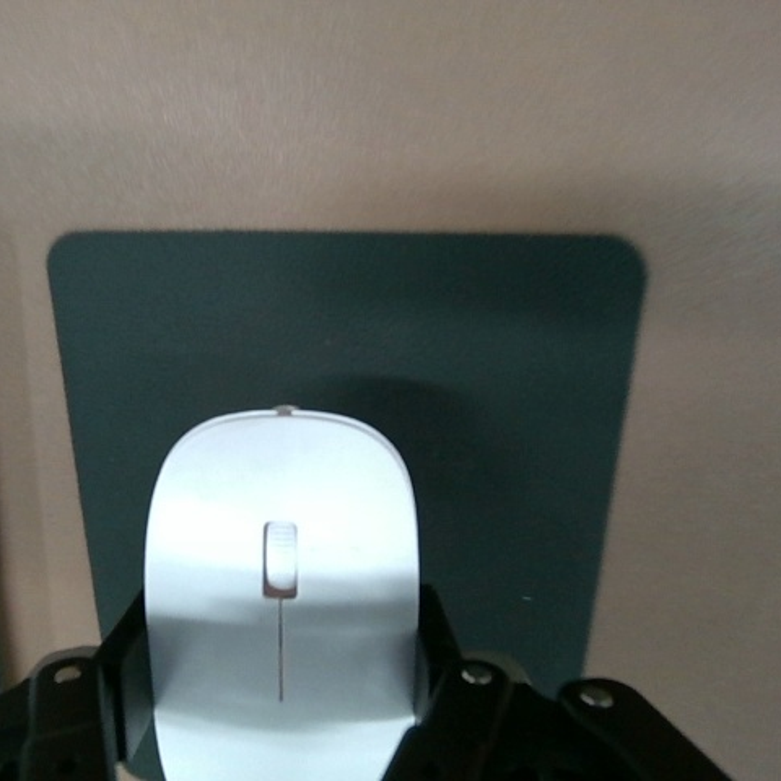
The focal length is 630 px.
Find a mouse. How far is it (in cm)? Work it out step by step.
Position in the image: (283, 545)
Opposite edges: (145, 593), (417, 593)
Span in the image = 417 - 145 = 272 px
Physical span ≈ 5.9 cm
Depth = focal length · physical span / span in the image = 630 · 5.9 / 272 = 13.7 cm
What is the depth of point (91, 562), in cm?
21.2
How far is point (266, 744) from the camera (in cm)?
14.2
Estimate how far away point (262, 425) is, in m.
0.133
